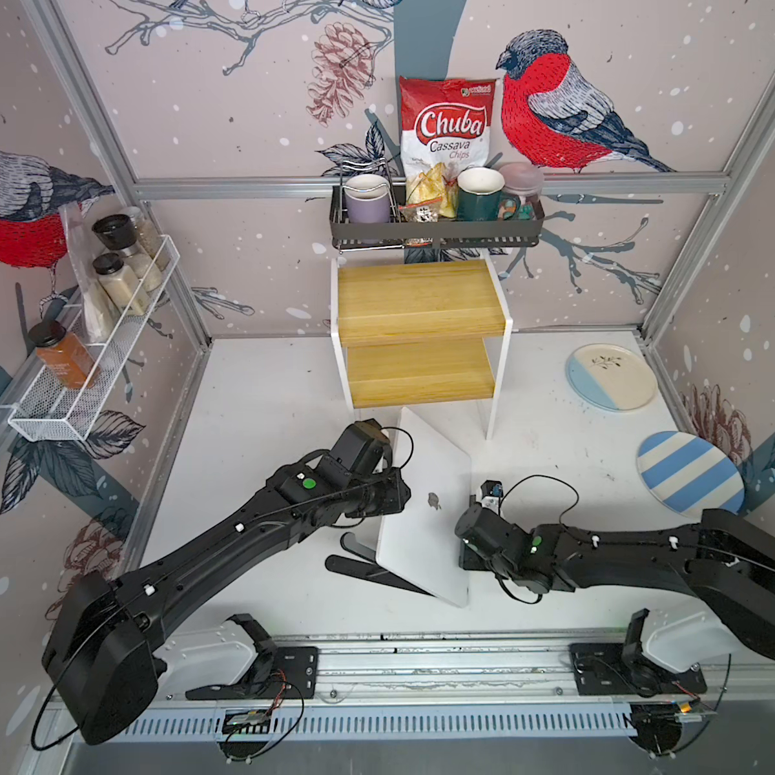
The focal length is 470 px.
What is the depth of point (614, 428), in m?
1.06
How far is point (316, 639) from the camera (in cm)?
79.4
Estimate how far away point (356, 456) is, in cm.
60.1
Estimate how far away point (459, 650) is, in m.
0.78
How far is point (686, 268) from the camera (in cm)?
109.7
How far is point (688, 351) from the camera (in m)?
1.13
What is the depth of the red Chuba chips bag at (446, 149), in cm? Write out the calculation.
Opposite edges: (401, 149), (491, 149)
Physical span ≈ 16.9 cm
Span in pixels = 491 - 401 = 90 px
Depth = focal length × physical span / span in pixels = 470 × 16.9 / 90 = 88.3 cm
